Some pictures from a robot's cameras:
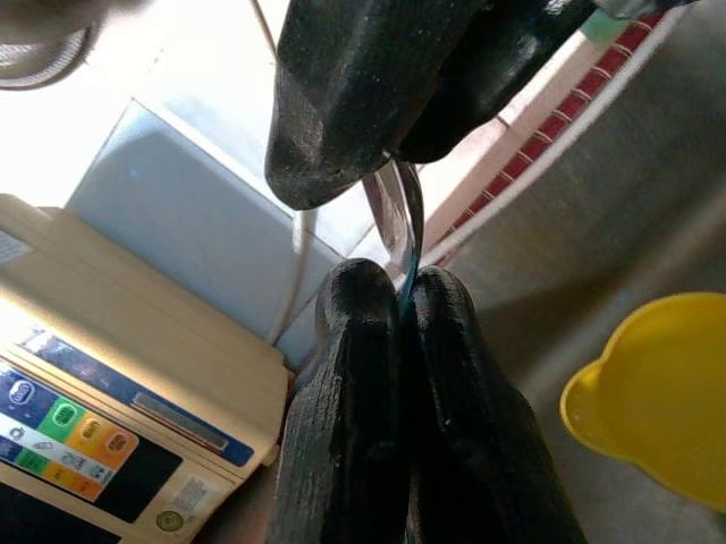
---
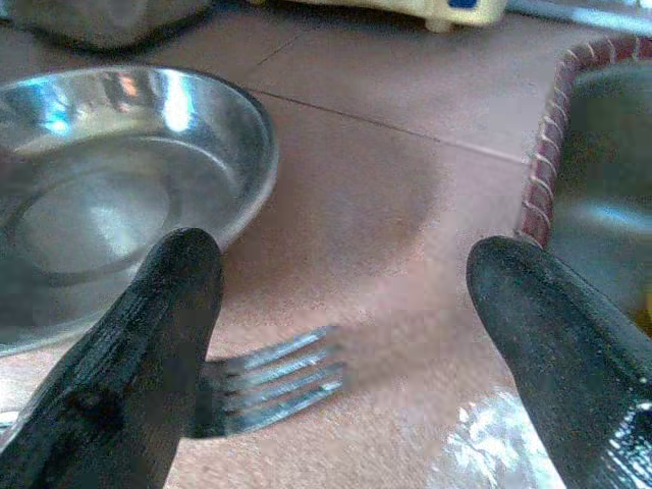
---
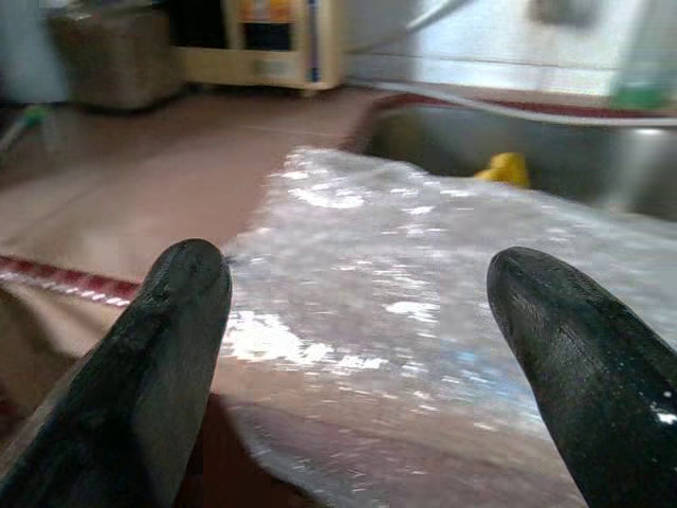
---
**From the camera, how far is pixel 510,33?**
602 mm

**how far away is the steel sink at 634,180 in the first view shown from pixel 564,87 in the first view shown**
92 mm

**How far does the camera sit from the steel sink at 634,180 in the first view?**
328 mm

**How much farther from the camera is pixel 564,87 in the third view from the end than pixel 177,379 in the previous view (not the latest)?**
283 mm

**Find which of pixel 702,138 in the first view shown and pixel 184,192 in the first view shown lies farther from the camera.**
Pixel 184,192 in the first view shown

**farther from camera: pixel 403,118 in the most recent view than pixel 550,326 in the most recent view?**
Yes

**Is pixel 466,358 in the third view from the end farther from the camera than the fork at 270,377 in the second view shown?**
No

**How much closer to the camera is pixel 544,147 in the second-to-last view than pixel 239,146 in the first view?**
208 mm

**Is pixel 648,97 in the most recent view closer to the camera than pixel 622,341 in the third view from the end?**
No

